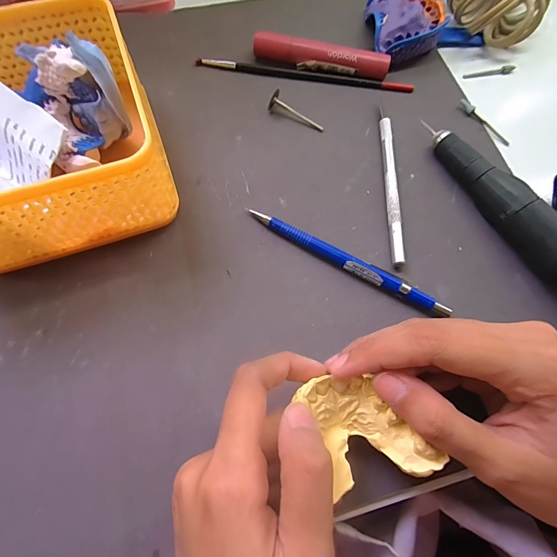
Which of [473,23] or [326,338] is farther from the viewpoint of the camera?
[473,23]

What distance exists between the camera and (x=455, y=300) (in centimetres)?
20.1

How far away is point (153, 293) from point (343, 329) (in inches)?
4.60

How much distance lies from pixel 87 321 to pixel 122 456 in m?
0.08

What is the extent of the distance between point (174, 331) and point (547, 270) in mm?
227

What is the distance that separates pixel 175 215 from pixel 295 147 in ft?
0.33

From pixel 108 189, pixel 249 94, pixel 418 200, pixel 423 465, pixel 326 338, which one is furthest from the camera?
pixel 249 94

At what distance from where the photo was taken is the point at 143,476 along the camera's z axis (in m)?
0.17

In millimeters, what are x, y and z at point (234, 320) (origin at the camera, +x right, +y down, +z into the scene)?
(-26, 25, 197)

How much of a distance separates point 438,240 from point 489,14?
0.20 metres

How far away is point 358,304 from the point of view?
202mm

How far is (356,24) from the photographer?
29.2 centimetres

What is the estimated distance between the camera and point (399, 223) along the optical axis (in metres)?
0.21

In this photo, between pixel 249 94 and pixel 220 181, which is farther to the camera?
pixel 249 94

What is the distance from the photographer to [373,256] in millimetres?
213

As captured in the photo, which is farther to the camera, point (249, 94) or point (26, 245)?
point (249, 94)

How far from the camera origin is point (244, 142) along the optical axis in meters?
0.24

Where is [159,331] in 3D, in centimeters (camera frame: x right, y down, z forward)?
(-6.9, 3.1, 19.1)

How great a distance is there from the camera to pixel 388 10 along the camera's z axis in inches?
10.31

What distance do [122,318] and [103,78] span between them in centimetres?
13.1

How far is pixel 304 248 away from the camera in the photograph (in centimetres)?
21.0

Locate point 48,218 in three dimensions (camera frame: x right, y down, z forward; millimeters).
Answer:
(-119, -31, 170)

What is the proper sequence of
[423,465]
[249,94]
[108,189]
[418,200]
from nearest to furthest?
[423,465] → [108,189] → [418,200] → [249,94]
